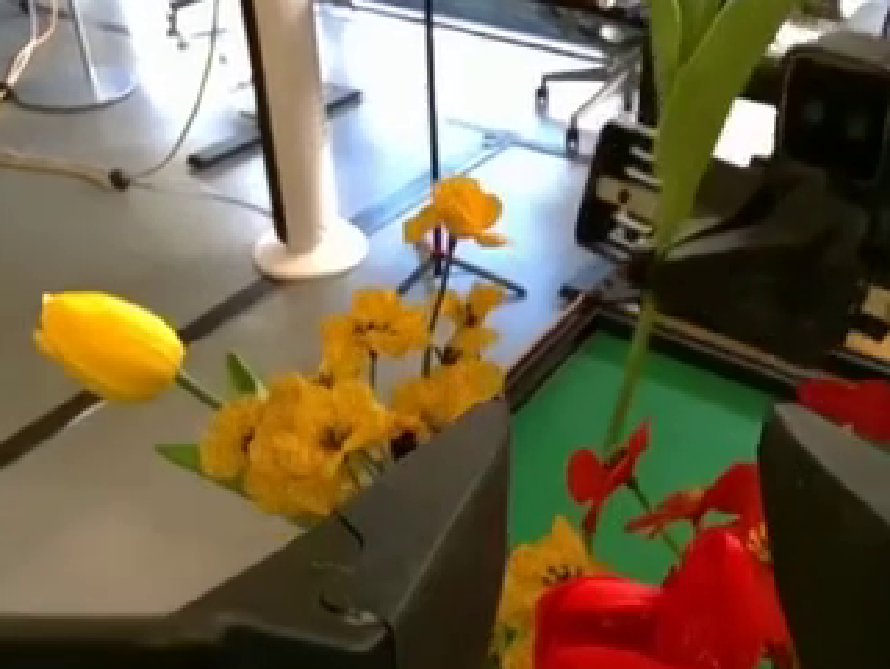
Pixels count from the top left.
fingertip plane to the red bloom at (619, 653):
3.3 cm
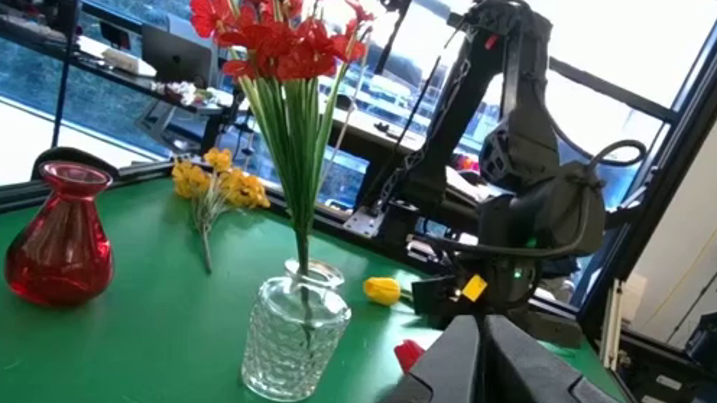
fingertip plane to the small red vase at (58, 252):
23.2 cm
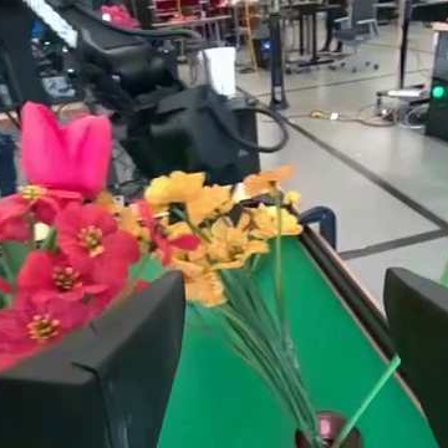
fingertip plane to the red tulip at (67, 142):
9.4 cm
